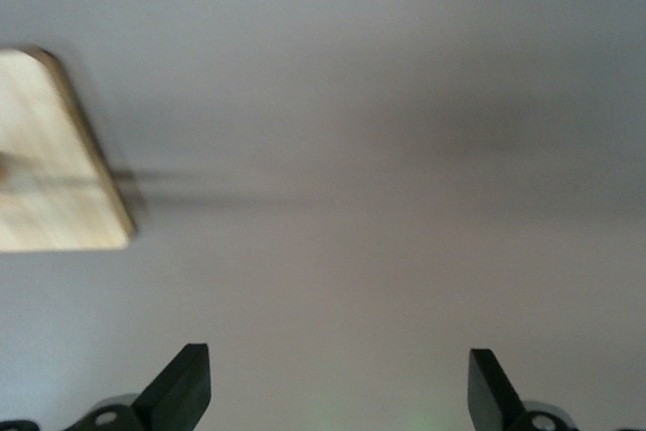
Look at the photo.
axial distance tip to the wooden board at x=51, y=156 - 160 mm
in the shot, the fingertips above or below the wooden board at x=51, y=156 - below
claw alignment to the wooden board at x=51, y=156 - 219 mm left, 85 mm up
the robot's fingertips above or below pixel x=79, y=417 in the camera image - above
